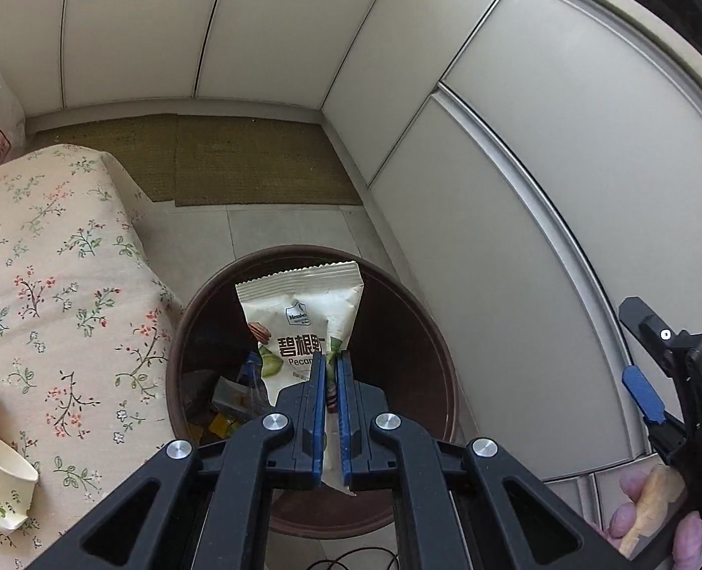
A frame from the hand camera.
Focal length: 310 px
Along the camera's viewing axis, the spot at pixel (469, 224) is 502 mm out.
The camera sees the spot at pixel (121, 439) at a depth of 159 mm.
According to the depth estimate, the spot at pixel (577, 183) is 325 mm from the camera.
